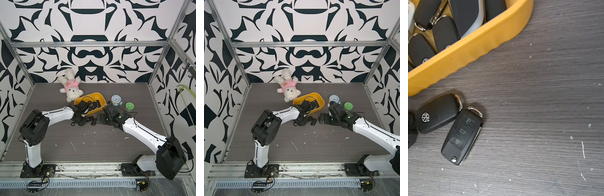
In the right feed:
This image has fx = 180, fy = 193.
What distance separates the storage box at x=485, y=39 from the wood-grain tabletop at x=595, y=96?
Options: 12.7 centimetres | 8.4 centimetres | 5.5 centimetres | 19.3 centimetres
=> 12.7 centimetres
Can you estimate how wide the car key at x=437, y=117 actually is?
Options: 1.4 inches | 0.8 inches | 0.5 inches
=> 1.4 inches
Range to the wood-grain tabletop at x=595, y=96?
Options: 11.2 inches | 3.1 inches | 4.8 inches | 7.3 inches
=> 7.3 inches
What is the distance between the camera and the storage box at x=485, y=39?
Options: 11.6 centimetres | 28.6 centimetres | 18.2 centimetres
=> 18.2 centimetres
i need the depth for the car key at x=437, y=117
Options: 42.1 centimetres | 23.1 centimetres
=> 23.1 centimetres
